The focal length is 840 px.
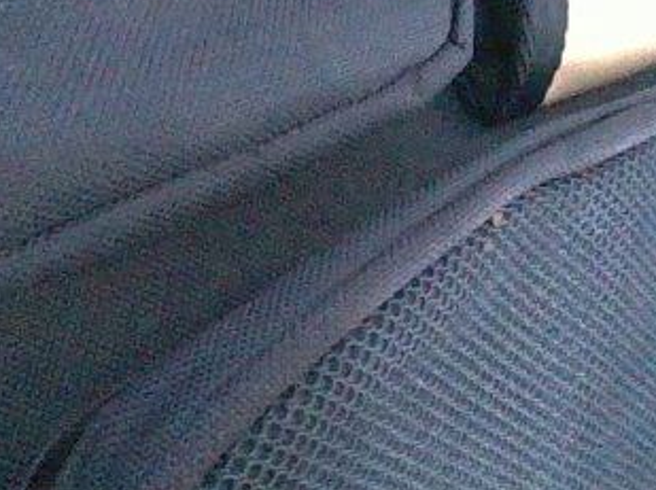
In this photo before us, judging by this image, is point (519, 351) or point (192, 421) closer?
point (192, 421)

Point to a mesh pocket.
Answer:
(506,378)

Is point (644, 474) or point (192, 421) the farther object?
point (644, 474)

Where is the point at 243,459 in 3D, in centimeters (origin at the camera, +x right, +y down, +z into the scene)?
(-0.9, 2.2, 8.5)

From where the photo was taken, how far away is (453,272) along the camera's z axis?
10.9 centimetres

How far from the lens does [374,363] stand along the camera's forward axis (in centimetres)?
9.9

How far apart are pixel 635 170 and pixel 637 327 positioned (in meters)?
0.025

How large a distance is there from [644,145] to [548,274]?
3.1cm

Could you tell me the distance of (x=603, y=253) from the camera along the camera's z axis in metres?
0.132

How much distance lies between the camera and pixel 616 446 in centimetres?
13.9

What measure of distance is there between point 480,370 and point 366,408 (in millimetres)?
22

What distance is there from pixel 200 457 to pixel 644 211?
0.292 ft

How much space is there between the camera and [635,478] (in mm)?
143

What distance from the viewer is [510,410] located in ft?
0.390

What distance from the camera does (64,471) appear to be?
3.68 inches

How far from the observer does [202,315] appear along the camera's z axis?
117 millimetres

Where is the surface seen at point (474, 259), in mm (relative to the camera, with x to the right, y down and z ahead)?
(19, 2, 111)

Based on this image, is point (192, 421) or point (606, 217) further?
point (606, 217)
